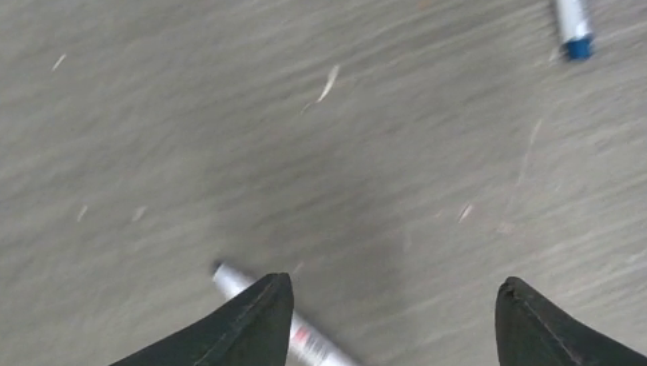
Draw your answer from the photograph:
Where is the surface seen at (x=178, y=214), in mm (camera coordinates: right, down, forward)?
(-54, 12, 230)

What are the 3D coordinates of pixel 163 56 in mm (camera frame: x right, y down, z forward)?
(-59, -47, 230)

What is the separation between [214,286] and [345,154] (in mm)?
72

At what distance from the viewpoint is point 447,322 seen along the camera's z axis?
0.220 m

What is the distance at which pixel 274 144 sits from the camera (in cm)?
22.7

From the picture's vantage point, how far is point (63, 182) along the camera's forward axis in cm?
23.4

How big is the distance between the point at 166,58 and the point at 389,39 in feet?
0.277

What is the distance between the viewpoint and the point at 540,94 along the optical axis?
217 mm

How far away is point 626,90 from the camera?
0.702ft

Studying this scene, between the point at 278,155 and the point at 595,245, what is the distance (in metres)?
0.129

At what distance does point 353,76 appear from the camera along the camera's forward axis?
224 millimetres

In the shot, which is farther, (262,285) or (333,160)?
(333,160)

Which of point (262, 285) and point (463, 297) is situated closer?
point (262, 285)

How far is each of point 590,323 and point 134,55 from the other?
0.205 metres

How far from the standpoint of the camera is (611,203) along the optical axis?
21.4 cm

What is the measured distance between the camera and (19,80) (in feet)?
0.772

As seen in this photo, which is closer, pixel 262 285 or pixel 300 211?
pixel 262 285

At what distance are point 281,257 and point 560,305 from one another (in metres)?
0.112

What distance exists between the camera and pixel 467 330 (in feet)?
0.721

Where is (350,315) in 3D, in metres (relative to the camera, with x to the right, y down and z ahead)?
(0.011, 0.052, 0.224)

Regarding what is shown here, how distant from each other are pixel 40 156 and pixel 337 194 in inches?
4.45
